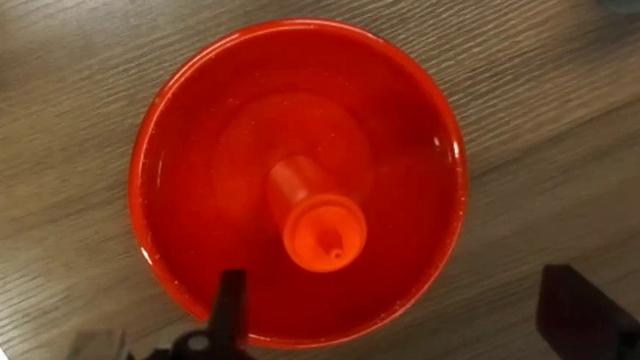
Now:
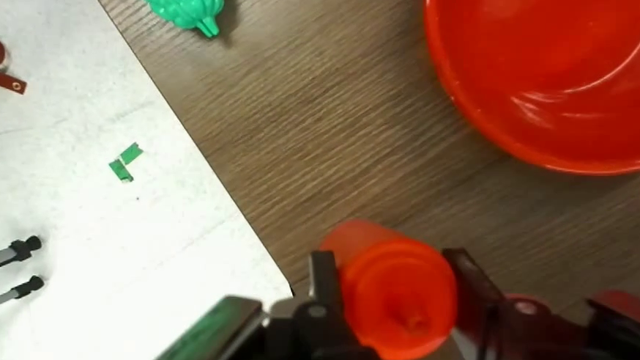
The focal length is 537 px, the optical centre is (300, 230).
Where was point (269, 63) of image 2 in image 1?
[11, 181]
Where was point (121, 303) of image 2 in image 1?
out of view
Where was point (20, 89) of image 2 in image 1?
out of view
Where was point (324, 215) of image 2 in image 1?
[61, 325]
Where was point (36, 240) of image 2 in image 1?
out of view
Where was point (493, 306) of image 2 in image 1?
on the gripper
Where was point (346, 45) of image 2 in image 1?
[90, 178]
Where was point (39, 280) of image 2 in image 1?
out of view
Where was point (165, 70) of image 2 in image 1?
out of view
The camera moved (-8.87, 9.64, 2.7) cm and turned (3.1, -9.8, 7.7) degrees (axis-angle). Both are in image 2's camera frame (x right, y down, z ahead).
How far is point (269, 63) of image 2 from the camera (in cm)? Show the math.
Same point in image 1: (11, 181)
Lens distortion: small
Corrected for the turn = (11, 181) rotated by (-3.1, 9.8, -7.7) degrees = (119, 243)
Parallax in y = 243 − 63 = 180 px
Pixels from centre = 243 − 230 = 13 px
Depth = (focal length × move down − pixels from centre × move ahead) / parallax = (537 × 9.64 − 13 × 2.7) / 180 = (5176.68 − 35.1) / 180 = 5141.58 / 180 = 28.6 cm
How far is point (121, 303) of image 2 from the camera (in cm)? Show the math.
Same point in image 1: out of view, so can't triangulate
Depth by eye ≈ 103.9 cm
